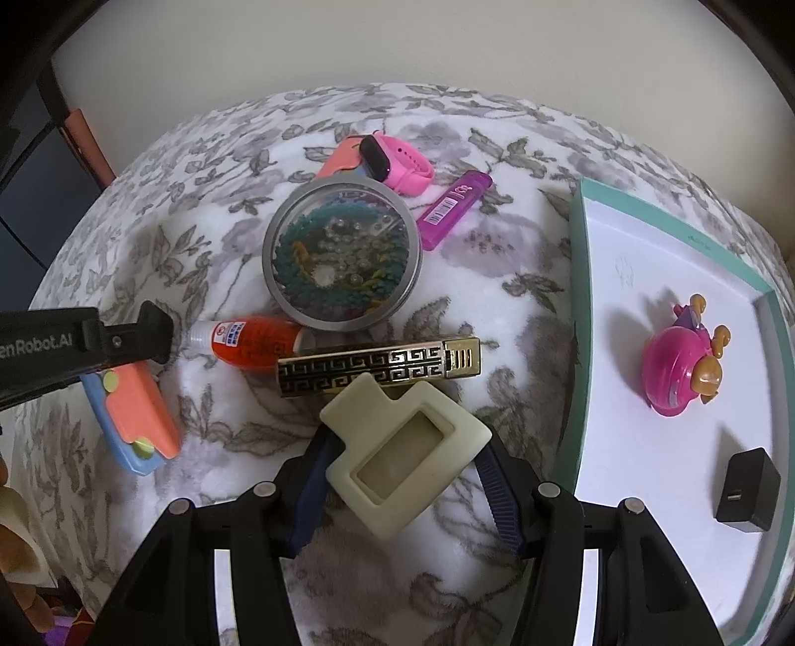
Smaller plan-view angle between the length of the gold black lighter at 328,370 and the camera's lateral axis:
8°
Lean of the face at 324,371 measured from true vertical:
55°
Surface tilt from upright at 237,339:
84°
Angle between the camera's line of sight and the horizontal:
61°
